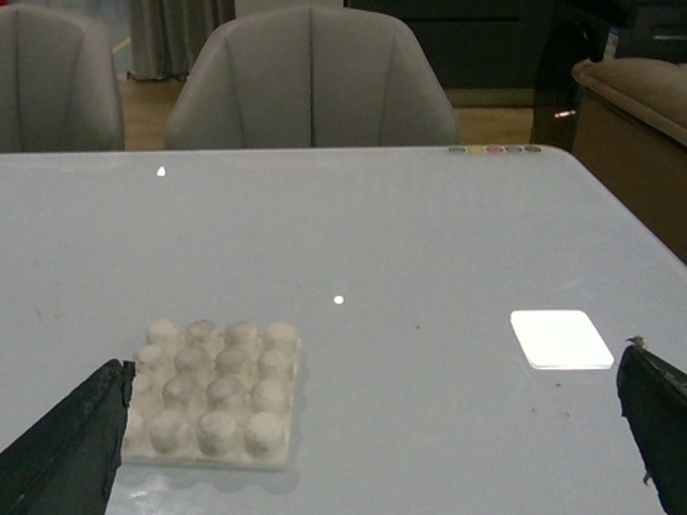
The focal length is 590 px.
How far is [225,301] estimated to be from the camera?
55.9 cm

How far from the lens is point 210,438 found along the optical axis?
0.42 m

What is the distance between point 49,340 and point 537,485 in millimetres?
401

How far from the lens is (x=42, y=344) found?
0.49m

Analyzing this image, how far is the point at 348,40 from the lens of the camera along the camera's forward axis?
0.93 meters

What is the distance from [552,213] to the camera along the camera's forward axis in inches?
28.76

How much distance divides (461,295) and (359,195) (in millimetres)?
235

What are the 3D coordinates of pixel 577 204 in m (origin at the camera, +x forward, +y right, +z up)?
(0.751, 0.288, 0.066)

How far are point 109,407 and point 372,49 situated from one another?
0.92 m

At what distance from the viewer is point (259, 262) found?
2.045 ft

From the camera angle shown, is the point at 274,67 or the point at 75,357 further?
the point at 274,67

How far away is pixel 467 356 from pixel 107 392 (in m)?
0.45

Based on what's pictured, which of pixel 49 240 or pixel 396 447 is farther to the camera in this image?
pixel 49 240

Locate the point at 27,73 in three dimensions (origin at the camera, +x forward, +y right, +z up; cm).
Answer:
(95.7, -53.9, 31.3)

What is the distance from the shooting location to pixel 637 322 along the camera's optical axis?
556 millimetres

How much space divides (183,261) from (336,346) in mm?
208

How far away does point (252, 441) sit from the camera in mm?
420

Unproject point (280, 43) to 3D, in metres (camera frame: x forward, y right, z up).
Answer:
(0.915, -0.100, 0.336)

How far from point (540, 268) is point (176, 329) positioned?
1.218 ft

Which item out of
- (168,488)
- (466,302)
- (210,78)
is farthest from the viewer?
(210,78)

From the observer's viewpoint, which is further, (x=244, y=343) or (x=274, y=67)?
(x=274, y=67)

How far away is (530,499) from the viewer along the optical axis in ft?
1.30

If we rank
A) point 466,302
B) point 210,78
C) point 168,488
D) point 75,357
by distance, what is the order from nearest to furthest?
point 168,488 → point 75,357 → point 466,302 → point 210,78
